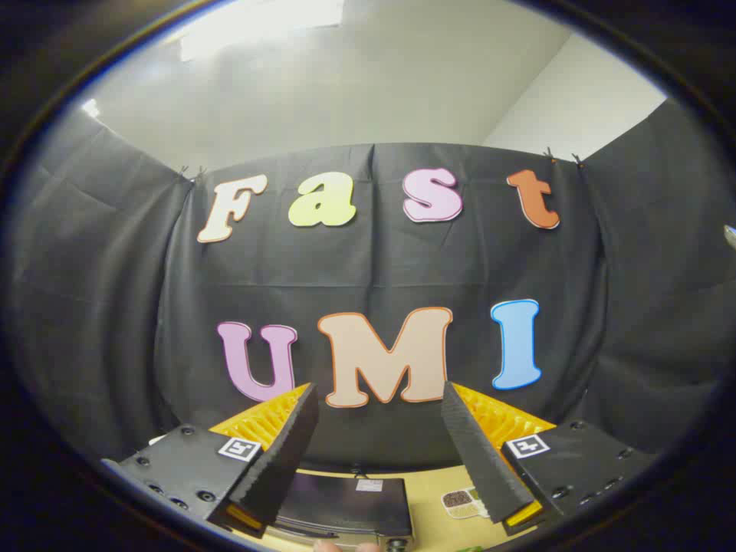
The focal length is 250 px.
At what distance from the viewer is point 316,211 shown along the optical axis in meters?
0.79

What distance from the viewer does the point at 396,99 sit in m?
1.56

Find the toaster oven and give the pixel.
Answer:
(349, 506)

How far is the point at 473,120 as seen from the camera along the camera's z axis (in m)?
1.72

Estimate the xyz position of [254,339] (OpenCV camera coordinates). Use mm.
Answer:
(-354, 218, 697)

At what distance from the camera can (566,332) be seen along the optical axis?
627mm

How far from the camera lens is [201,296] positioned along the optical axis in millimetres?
749

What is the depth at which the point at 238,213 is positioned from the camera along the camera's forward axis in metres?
0.84

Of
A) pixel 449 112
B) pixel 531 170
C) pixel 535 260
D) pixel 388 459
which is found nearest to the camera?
pixel 388 459

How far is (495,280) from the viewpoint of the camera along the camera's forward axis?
697 millimetres

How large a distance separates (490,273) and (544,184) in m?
0.57

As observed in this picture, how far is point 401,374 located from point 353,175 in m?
0.76

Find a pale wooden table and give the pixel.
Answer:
(429,494)

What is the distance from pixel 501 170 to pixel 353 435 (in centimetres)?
119.5

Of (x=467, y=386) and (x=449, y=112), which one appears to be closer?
(x=467, y=386)

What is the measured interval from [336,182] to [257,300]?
52.0 cm

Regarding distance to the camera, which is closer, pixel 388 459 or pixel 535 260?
pixel 388 459

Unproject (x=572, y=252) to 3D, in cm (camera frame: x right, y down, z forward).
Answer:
(75.0, -11.1, 70.1)

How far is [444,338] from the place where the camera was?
2.160 feet
